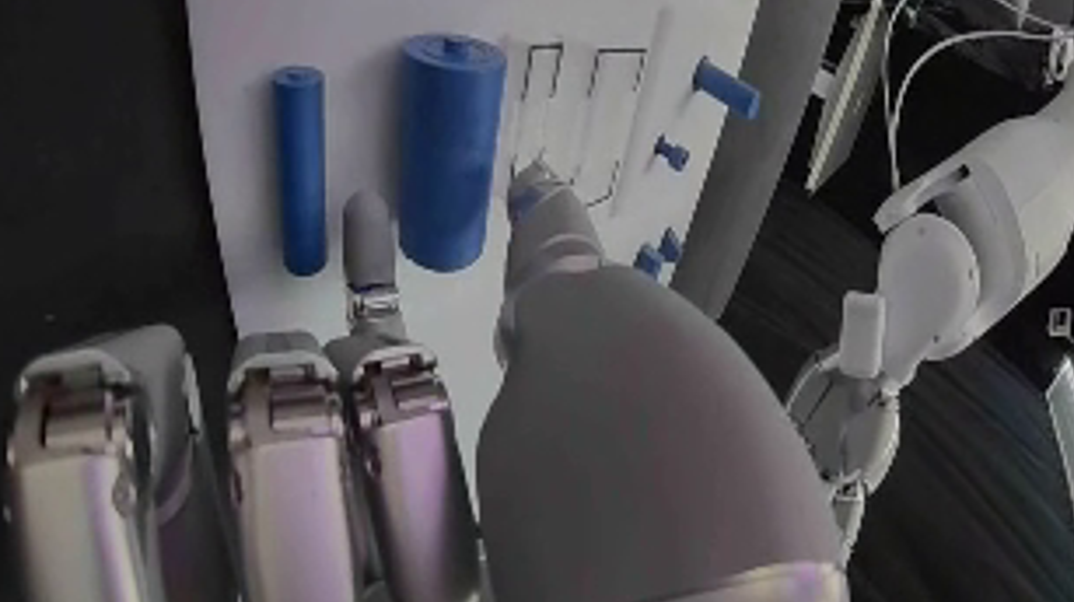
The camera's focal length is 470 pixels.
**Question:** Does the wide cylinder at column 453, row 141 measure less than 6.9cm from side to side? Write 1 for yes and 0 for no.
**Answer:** 1

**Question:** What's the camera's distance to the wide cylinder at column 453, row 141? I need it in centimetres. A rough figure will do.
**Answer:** 14cm

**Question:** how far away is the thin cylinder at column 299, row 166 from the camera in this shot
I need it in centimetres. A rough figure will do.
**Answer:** 12cm

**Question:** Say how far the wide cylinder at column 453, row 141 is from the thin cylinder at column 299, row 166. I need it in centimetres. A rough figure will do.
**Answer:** 5cm

